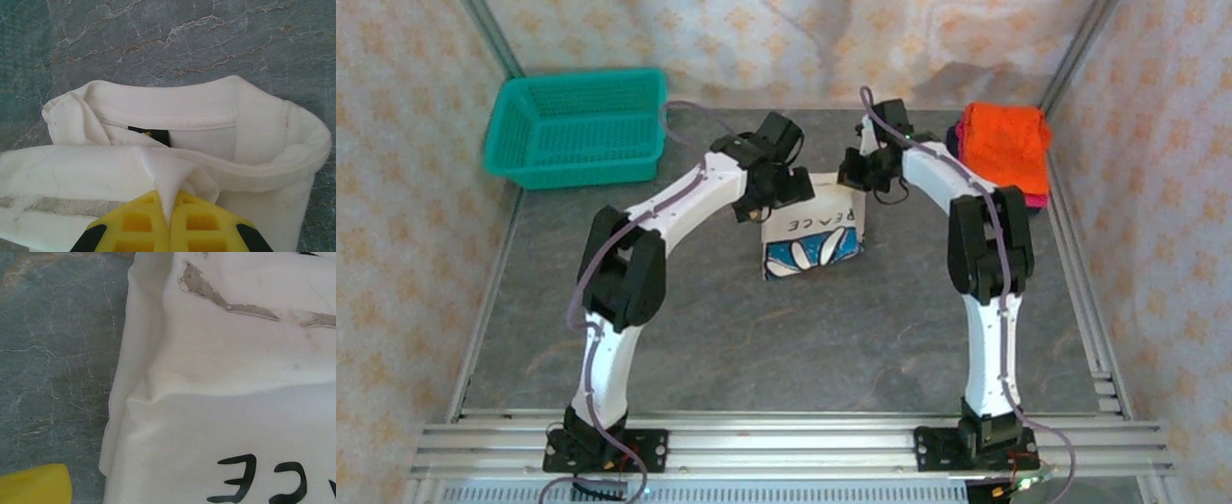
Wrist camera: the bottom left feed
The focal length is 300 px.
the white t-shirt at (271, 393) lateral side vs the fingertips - Right.
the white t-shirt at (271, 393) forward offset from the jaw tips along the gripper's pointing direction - 5 centimeters.
